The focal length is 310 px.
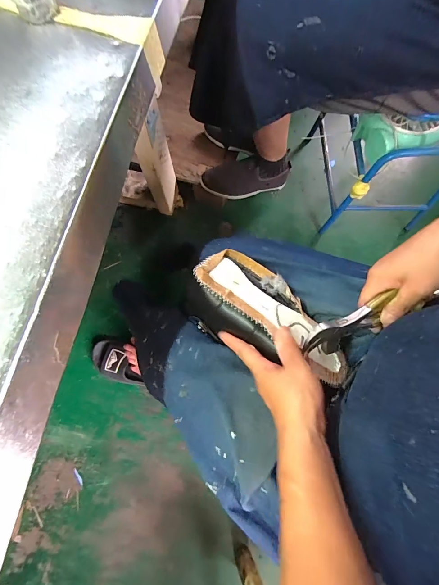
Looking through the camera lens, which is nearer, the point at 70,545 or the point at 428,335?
the point at 428,335

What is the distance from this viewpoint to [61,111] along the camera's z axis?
1.112ft

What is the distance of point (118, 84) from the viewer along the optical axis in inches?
13.68

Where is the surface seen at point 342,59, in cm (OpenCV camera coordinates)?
(20.0, -37.5, 49.5)

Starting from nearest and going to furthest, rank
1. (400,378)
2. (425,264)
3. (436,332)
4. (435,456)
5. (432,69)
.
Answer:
(435,456) < (436,332) < (400,378) < (425,264) < (432,69)

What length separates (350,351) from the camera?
0.412m

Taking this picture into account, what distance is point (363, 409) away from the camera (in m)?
0.290

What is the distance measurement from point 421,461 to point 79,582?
3.265 feet

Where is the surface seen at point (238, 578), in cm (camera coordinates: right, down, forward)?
(5.0, 73.8, 77.0)

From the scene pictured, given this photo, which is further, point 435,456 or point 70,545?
point 70,545

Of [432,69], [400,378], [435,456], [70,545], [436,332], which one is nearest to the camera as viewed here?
[435,456]

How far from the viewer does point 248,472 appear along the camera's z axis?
35.9 centimetres

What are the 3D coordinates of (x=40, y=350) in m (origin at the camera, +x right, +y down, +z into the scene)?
(-0.165, 0.054, 0.289)

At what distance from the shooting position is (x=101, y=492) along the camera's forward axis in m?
0.827

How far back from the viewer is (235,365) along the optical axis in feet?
1.369

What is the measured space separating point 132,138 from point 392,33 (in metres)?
0.422

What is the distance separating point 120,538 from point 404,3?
1.228 m

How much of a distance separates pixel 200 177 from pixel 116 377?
2.143ft

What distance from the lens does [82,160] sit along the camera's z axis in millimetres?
327

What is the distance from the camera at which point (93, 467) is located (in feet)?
2.789

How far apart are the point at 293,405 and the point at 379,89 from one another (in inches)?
21.63

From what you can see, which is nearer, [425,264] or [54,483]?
[425,264]

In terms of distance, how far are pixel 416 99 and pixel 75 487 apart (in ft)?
3.859
